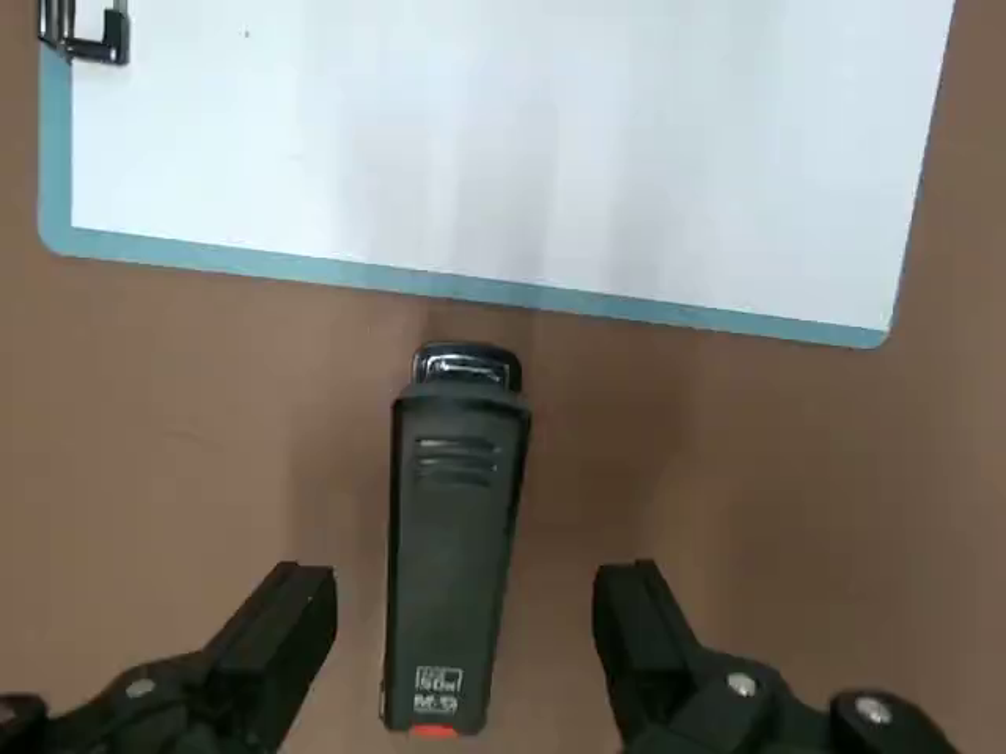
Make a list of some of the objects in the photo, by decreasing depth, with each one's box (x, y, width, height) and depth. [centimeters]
1. white paper sheet: [72, 0, 881, 330], 21.7 cm
2. blue clipboard: [38, 44, 850, 305], 20.6 cm
3. black stapler: [382, 342, 149, 395], 14.9 cm

